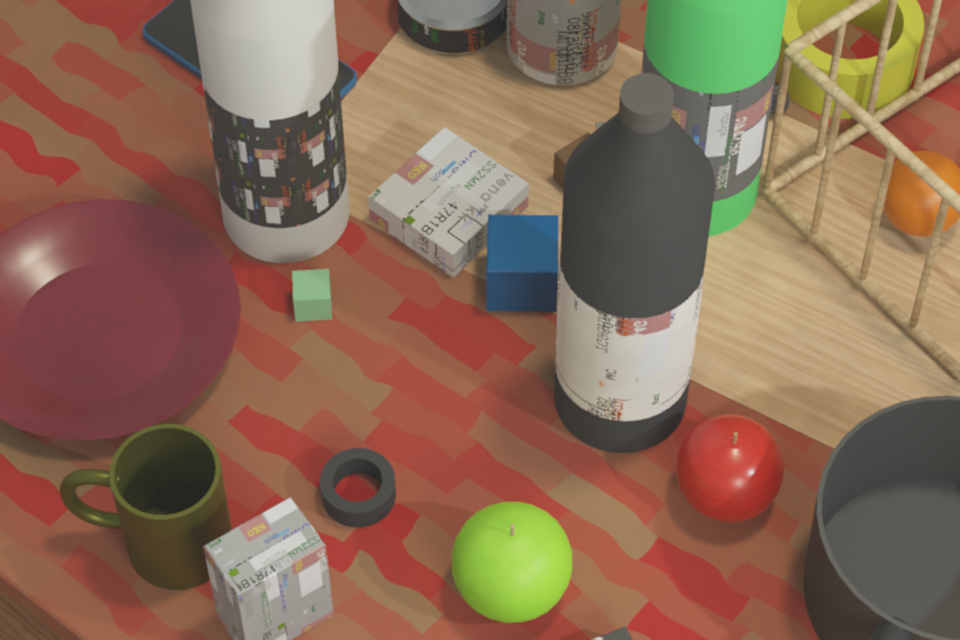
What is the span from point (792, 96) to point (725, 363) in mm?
236

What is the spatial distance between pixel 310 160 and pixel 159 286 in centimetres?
15.0

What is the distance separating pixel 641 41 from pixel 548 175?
0.14 meters

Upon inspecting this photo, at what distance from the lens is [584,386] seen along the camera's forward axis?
1506 mm

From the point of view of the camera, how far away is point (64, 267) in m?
1.63

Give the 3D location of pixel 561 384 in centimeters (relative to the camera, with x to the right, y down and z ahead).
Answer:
(5.2, 4.1, 153.7)

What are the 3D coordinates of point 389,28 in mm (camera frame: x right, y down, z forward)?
(-67, -215, 1763)

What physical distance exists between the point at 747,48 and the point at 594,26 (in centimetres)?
20.7

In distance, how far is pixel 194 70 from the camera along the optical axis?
1.73 m

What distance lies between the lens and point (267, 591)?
1.42 m

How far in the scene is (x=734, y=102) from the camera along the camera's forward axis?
1.54 m

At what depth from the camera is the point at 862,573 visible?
150.1cm

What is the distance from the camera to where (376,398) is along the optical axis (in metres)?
1.58

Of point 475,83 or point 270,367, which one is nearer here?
point 270,367

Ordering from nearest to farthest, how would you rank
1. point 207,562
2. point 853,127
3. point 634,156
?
1. point 634,156
2. point 207,562
3. point 853,127

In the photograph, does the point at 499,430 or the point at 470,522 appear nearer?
the point at 470,522

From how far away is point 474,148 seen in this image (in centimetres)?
166.3

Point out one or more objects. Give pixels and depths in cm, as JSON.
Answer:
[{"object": "ball", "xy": [918, 199], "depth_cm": 161.0}, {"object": "plate", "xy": [110, 318], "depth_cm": 161.2}]
